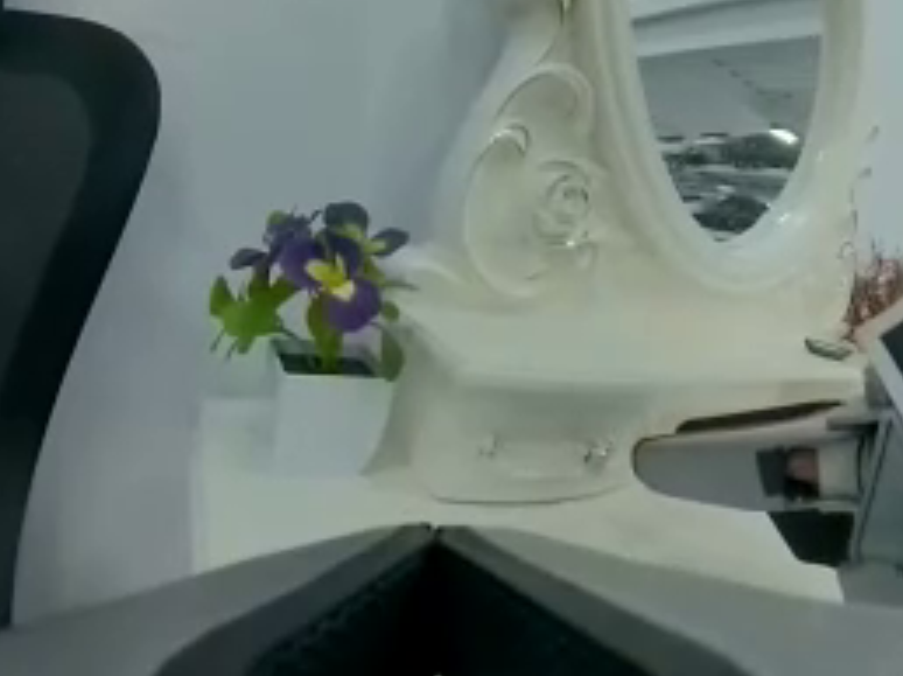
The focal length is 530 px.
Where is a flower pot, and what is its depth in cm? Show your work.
Pixel: (330, 418)
Endpoints: (278, 411), (386, 411)
Span in the image = 386 − 278 = 108 px
Actual span ≈ 6.0 cm
Depth = focal length × actual span ÷ span in the image = 530 × 6.0 ÷ 108 = 29.4 cm
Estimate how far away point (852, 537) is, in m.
0.145
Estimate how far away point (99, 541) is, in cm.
37.6
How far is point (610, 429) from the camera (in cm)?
32.0
